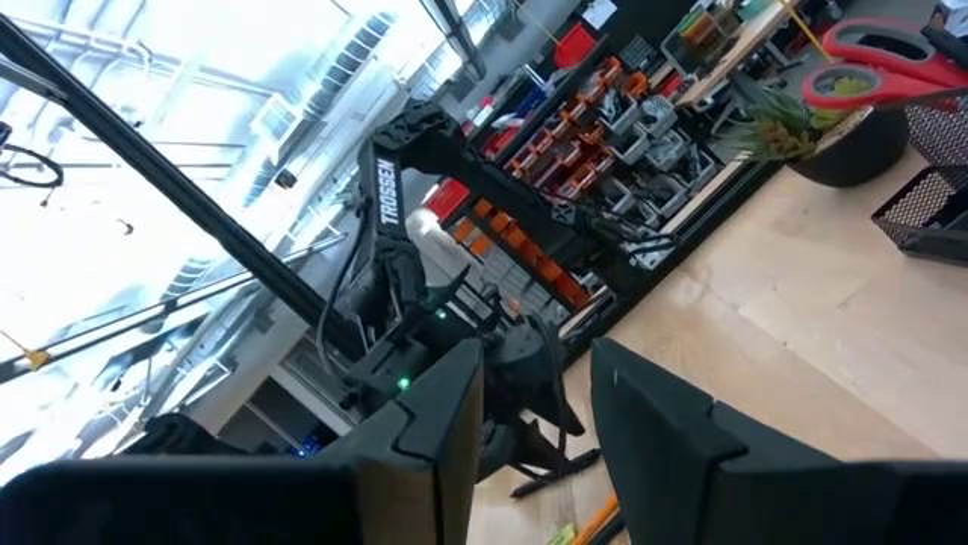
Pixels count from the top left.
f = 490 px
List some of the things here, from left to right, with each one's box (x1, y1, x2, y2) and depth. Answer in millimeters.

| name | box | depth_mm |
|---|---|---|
| gray storage bin | [599, 95, 643, 135] | 2095 |
| gray storage bin | [611, 123, 652, 165] | 2123 |
| orange storage bin | [623, 73, 649, 100] | 2107 |
| gray storage bin | [637, 174, 688, 220] | 2155 |
| gray storage bin | [640, 95, 678, 138] | 2087 |
| gray storage bin | [644, 132, 687, 171] | 2089 |
| gray storage bin | [676, 144, 718, 194] | 2126 |
| green succulent plant | [731, 79, 870, 160] | 474 |
| black plant pot | [788, 109, 909, 188] | 439 |
| red scissors | [803, 20, 968, 109] | 322 |
| black mesh basket | [873, 160, 968, 265] | 346 |

